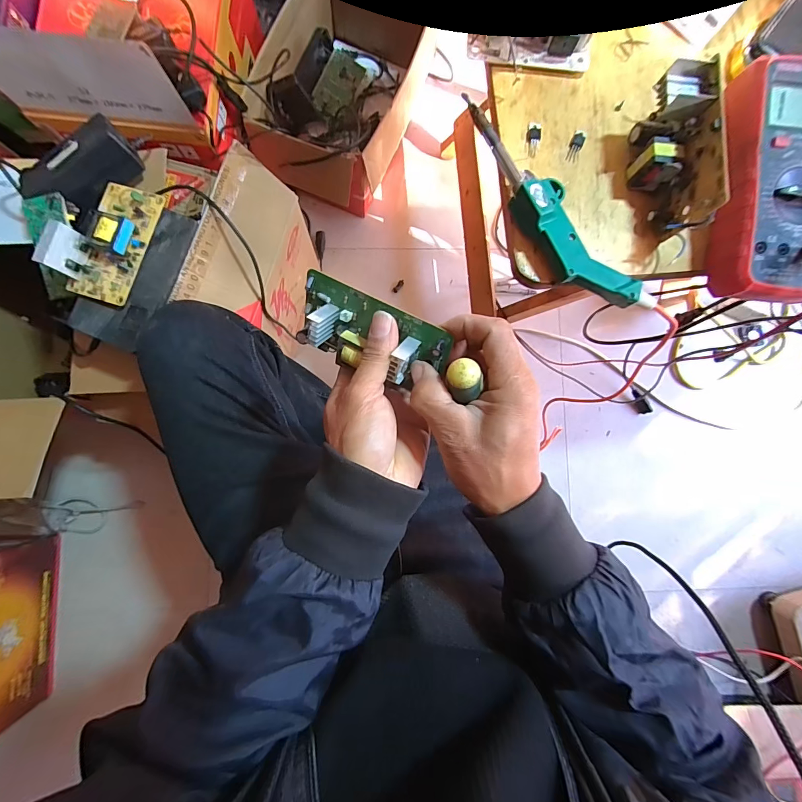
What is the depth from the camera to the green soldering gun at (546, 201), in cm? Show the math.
Edge pixels: (461, 95), (634, 305)
Real size across the line of sight ≈ 22.5 cm
Apparent size = √((634 − 461)² + (305 − 95)²) = 272 px
Focal length ≈ 380 px
Depth = focal length × real size ÷ apparent size = 380 × 22.5 ÷ 272 = 31.4 cm
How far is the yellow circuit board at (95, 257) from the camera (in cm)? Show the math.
Edge pixels: (117, 184), (72, 293)
Real size across the line of sight ≈ 14.6 cm
Apparent size = √((117 − 72)² + (293 − 184)²) = 118 px
Depth = focal length × real size ÷ apparent size = 380 × 14.6 ÷ 118 = 47.0 cm
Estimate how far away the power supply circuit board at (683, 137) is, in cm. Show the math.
Edge pixels: (677, 58), (686, 229)
Real size across the line of sight ≈ 13.6 cm
Apparent size = √((686 − 677)² + (229 − 58)²) = 171 px
Depth = focal length × real size ÷ apparent size = 380 × 13.6 ÷ 171 = 30.2 cm
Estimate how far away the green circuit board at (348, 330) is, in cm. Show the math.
Edge pixels: (305, 306), (445, 370)
Real size across the line of sight ≈ 11.8 cm
Apparent size = √((445 − 305)² + (370 − 306)²) = 154 px
Depth = focal length × real size ÷ apparent size = 380 × 11.8 ÷ 154 = 29.1 cm
